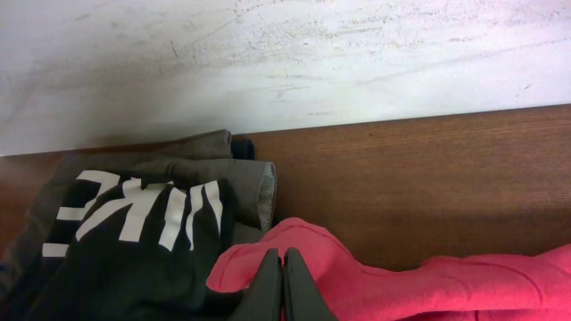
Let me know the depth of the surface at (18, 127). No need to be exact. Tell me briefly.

Maybe 0.36 meters.

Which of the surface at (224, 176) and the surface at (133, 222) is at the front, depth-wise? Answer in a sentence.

That's the surface at (133, 222).

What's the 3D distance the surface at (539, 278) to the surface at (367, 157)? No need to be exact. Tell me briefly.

About 0.17 meters, straight-line.

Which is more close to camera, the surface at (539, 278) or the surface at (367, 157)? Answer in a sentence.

The closer one is the surface at (539, 278).

